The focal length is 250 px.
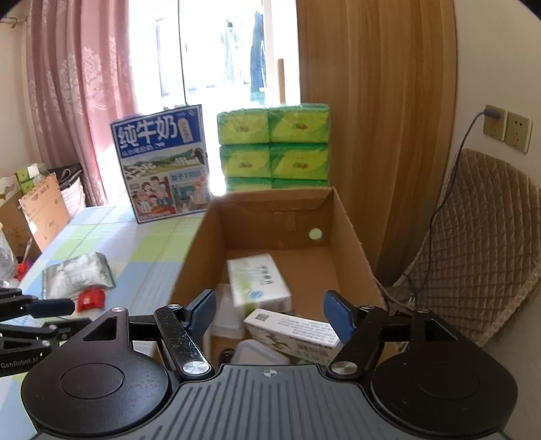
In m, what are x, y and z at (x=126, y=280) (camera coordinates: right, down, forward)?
(-0.290, 0.094, 0.451)

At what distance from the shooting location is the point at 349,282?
13.49 inches

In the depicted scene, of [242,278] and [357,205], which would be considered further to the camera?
[357,205]

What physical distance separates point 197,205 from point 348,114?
0.464 m

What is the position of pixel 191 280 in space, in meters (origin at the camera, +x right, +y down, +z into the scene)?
(-0.098, 0.059, 0.305)

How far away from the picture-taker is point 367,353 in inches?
2.46

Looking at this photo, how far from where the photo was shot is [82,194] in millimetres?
1364

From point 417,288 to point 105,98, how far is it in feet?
6.302

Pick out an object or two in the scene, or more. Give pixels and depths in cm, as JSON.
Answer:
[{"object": "small red packet", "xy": [90, 300], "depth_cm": 37.6}, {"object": "long flat medicine box", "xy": [294, 333], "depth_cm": 24.2}, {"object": "cardboard box", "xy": [352, 237], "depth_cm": 32.3}]

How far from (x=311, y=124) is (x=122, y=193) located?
1.541 metres

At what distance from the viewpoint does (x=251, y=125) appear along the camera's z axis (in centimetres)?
53.5

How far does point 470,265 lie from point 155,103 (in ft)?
5.997

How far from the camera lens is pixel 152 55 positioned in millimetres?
1196

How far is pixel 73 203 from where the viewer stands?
1.273 meters

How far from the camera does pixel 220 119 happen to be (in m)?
0.543

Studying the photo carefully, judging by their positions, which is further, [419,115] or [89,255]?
[419,115]

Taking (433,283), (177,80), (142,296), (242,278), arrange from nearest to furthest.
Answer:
(242,278) → (142,296) → (433,283) → (177,80)

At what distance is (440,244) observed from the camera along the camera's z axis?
2.109ft
